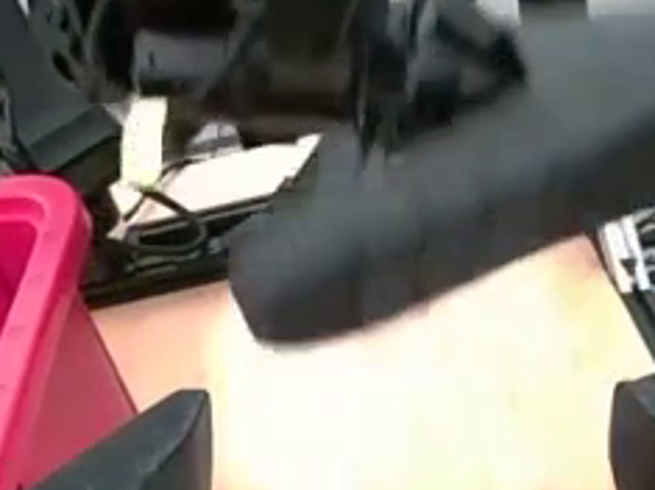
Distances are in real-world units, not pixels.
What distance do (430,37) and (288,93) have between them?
0.062m

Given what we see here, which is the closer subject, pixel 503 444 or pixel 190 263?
pixel 503 444

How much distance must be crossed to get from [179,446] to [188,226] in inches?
25.23

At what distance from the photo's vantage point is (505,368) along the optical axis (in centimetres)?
56.1

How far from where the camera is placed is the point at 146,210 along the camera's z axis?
0.756 m

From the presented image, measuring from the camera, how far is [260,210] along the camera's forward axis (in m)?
0.724

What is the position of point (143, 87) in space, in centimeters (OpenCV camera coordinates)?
(-8.1, -6.9, 39.7)

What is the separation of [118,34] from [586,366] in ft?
1.098

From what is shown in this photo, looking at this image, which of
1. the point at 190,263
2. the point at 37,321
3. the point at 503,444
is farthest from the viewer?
the point at 190,263

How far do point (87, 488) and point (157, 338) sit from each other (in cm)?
58.9

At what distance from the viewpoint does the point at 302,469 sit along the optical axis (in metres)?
0.533

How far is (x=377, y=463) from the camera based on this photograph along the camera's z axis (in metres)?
0.525

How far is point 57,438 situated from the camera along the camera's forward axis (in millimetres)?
385

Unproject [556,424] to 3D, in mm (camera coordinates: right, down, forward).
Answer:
(131, 104, 519)

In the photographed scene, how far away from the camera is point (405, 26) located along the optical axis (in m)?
0.376

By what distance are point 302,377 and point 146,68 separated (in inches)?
10.48

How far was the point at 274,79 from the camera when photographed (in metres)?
0.372

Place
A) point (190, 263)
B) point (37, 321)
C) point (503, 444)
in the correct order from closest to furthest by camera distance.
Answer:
point (37, 321) → point (503, 444) → point (190, 263)

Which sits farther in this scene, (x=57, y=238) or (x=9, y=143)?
(x=9, y=143)

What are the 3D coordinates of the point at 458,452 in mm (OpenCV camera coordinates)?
(75, 119, 518)

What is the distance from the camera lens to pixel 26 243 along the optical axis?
445 millimetres

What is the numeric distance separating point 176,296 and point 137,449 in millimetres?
611
